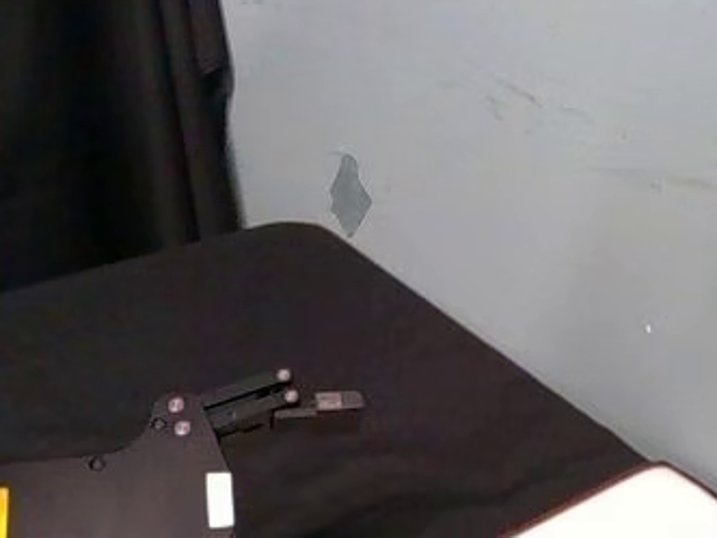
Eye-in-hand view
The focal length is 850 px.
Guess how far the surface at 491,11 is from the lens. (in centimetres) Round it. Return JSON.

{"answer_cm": 55}

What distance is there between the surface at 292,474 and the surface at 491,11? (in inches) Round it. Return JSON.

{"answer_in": 12}

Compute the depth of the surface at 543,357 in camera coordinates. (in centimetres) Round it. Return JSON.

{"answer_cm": 57}

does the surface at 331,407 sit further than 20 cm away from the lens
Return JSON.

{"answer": true}

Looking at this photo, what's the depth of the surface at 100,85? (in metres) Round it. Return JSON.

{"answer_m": 0.92}

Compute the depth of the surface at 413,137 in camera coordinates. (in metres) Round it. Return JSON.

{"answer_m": 0.65}

